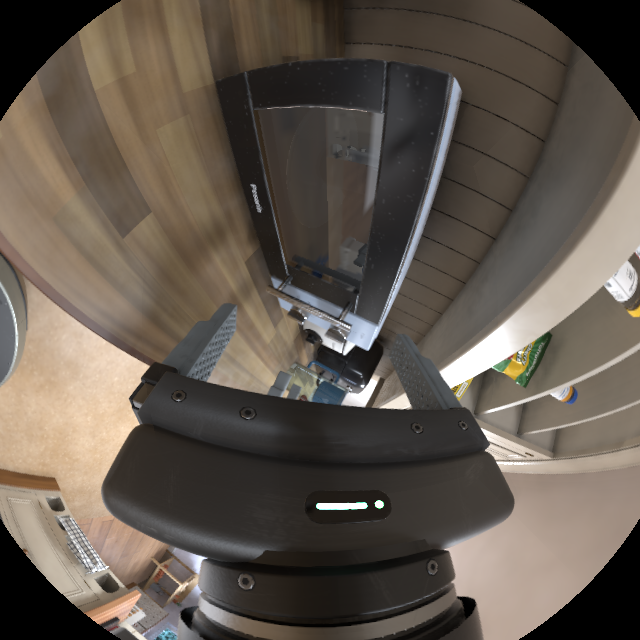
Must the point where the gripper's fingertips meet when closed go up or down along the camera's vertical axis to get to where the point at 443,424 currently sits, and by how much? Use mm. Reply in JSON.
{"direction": "down", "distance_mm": 27}

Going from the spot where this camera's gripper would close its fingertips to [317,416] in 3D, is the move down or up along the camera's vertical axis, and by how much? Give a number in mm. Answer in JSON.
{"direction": "down", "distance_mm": 19}

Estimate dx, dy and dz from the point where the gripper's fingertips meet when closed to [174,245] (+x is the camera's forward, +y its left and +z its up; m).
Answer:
(0.066, 0.169, 0.095)

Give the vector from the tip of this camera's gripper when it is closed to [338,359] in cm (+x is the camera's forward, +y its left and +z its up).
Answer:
(86.1, -8.5, -17.0)

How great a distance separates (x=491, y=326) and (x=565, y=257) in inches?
5.33

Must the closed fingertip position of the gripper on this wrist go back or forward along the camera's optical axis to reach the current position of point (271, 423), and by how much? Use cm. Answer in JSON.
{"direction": "back", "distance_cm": 9.9}

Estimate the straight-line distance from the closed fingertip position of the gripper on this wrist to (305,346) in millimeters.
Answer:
737

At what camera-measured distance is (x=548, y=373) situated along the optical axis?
0.933 ft

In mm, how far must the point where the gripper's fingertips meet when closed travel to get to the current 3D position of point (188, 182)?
220

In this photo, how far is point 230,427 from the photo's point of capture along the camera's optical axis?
4.9cm

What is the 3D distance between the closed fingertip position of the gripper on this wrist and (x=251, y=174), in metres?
0.21

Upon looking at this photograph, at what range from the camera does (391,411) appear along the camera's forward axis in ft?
0.22

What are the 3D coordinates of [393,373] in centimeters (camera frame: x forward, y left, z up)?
(129.0, -44.2, -32.2)

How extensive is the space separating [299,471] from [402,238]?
210 millimetres

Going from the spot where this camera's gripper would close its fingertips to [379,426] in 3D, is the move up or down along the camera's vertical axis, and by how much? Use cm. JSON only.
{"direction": "down", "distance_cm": 2.3}

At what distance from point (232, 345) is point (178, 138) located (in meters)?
0.37

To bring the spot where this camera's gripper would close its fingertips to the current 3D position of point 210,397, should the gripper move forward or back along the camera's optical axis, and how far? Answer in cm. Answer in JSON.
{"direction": "back", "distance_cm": 9.6}

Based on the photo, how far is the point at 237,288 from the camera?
0.37 meters

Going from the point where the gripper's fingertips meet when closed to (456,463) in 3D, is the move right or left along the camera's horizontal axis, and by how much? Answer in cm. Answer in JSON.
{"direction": "right", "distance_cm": 4.1}

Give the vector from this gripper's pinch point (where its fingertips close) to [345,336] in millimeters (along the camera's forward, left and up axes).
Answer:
(250, -47, -21)
